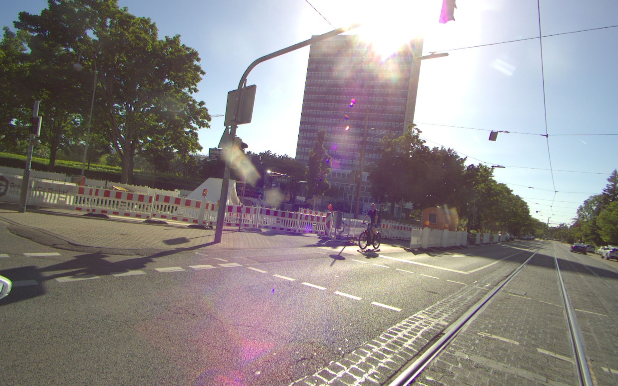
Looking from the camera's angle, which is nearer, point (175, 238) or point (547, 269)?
point (175, 238)

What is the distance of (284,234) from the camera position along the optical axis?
535 inches

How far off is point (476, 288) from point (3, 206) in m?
15.1

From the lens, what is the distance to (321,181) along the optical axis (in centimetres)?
2307

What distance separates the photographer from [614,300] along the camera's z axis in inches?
362

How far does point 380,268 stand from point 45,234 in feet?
26.4

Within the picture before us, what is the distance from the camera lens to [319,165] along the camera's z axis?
905 inches

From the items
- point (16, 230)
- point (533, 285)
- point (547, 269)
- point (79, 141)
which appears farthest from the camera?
point (79, 141)

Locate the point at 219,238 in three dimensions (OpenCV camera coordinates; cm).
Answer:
(-271, 105, 946)

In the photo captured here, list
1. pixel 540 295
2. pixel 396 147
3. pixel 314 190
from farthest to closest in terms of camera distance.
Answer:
pixel 396 147
pixel 314 190
pixel 540 295

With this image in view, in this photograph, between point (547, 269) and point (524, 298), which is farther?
point (547, 269)

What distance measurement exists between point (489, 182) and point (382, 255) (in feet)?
185

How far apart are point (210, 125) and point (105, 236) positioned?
18620 mm

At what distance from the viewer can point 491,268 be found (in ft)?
41.4

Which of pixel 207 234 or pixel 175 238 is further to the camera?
pixel 207 234

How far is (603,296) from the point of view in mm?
9592

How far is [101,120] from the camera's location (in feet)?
78.5

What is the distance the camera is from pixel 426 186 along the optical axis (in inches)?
1478

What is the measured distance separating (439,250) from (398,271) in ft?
33.6

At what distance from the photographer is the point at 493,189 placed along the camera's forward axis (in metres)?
50.5

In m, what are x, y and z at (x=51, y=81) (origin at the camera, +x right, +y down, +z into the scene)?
(-16.73, -7.47, 20.49)

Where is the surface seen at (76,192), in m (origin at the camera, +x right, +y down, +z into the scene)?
(-8.89, -0.33, 12.05)

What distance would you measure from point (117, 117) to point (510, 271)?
29.5 m
